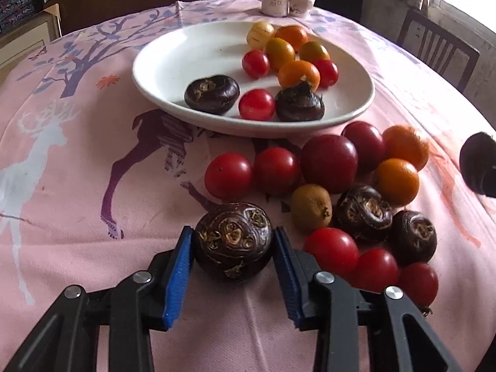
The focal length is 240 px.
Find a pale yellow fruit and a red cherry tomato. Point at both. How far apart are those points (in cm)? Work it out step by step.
Pale yellow fruit: pixel (262, 31), depth: about 26.5 cm
Red cherry tomato: pixel (228, 175), depth: about 13.8 cm
Offset across the image: about 19.1 cm
Depth offset = 26.5 - 13.8 = 12.7 cm
Total distance = sqrt(offset across the image^2 + depth offset^2) = sqrt(19.1^2 + 12.7^2) = 22.9 cm
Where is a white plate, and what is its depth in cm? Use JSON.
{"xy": [202, 50], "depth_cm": 27.9}
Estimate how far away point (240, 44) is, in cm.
29.9
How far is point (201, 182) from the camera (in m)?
0.163
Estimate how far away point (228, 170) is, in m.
0.139
